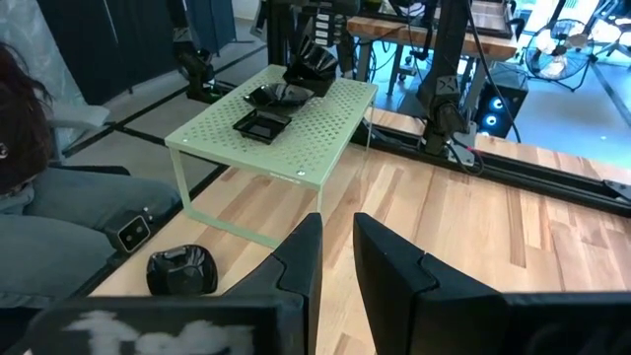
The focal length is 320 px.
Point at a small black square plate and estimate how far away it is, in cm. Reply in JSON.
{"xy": [261, 124], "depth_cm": 45.0}
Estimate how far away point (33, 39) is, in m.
1.80
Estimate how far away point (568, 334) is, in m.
0.04
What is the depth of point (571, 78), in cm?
340.0
